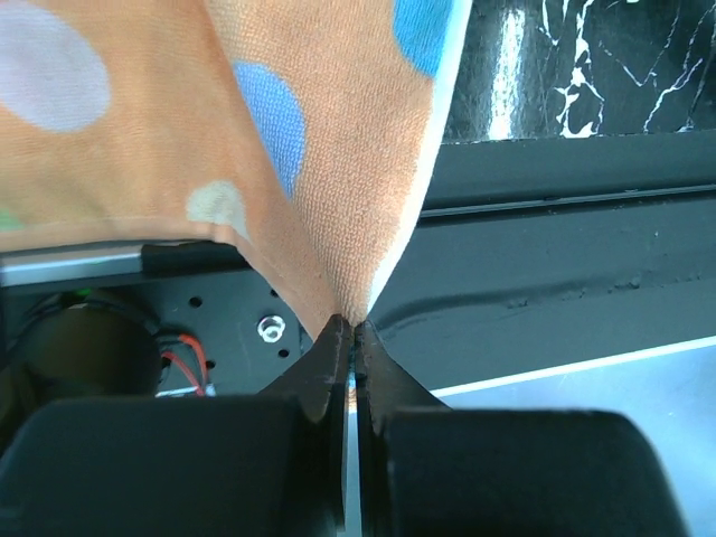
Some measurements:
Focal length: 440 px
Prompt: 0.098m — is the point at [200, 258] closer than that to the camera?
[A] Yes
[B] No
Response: [B] No

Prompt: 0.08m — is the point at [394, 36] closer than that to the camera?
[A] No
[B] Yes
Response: [A] No

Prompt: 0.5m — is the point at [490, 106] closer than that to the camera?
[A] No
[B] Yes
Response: [B] Yes

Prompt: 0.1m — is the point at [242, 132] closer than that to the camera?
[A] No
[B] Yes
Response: [A] No

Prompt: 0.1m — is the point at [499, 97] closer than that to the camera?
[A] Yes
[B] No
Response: [B] No

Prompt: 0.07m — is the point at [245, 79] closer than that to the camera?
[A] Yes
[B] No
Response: [B] No

